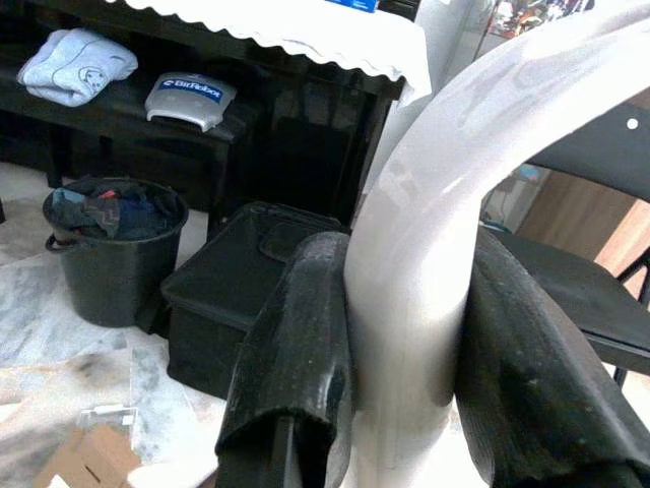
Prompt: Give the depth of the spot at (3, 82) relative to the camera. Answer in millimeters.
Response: I'd estimate 888 millimeters.

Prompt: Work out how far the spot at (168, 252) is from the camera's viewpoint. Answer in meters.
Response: Somewhere near 0.904 meters.

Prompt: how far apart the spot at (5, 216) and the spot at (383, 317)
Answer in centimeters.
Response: About 143.5 centimeters, straight-line.

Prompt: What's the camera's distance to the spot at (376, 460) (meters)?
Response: Maybe 0.082 meters.

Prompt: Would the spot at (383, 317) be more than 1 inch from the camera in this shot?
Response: yes

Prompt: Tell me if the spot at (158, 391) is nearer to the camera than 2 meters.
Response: yes

